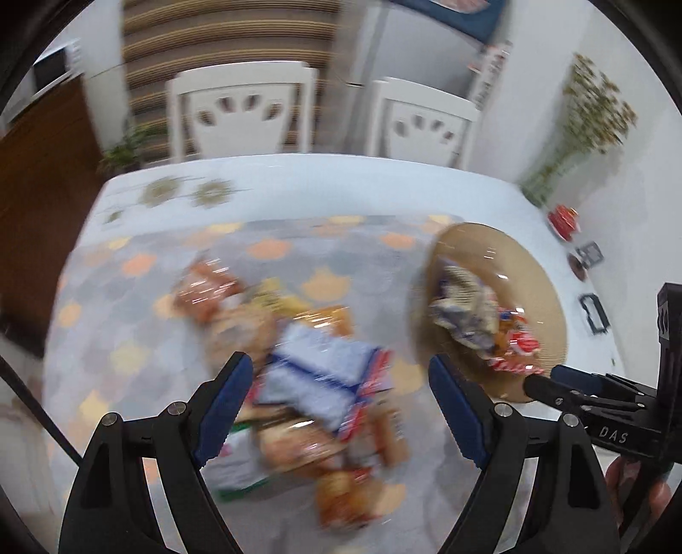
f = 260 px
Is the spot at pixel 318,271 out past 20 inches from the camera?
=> No.
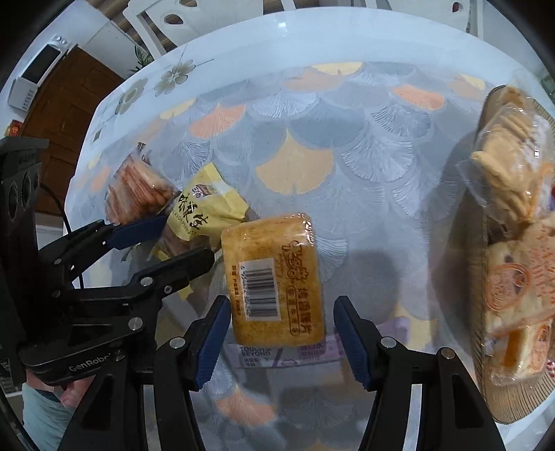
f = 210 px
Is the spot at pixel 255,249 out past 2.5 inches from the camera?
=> Yes.
